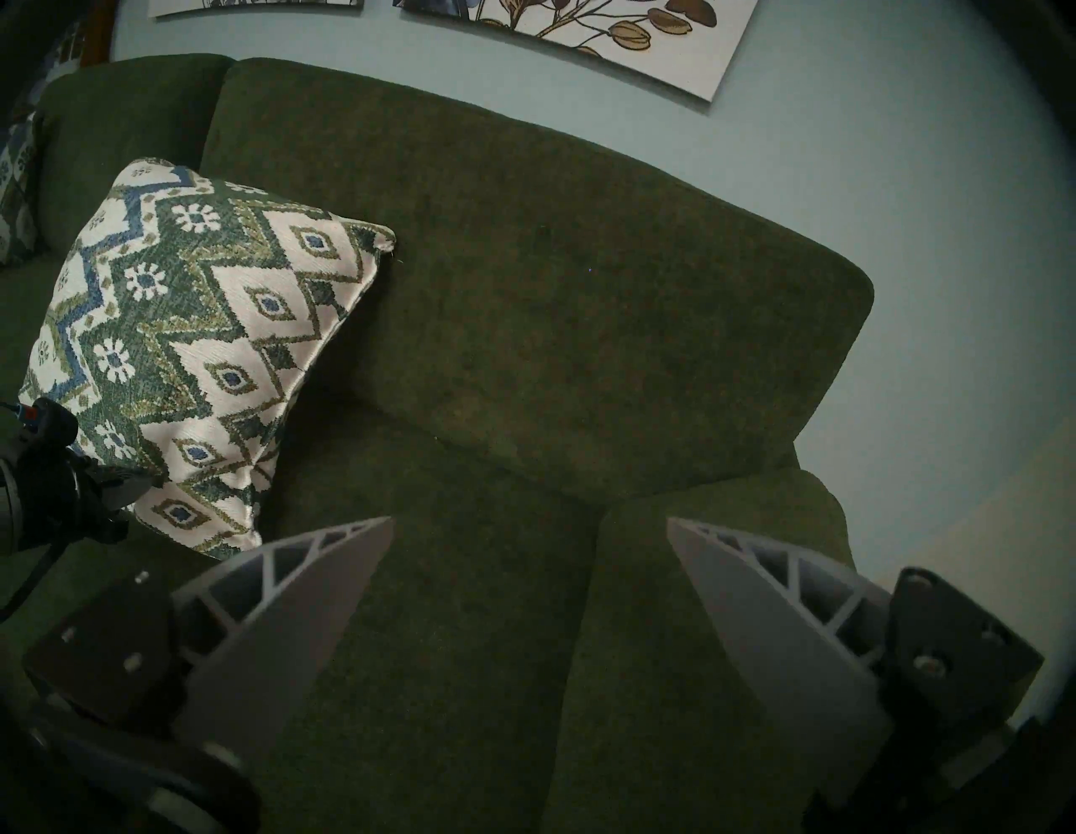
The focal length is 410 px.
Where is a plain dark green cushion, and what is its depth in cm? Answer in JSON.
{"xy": [581, 320], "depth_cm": 49.2}
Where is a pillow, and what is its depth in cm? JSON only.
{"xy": [218, 273], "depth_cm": 35.1}
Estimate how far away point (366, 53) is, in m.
0.70
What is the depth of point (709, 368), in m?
0.48
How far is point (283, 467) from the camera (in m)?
0.50
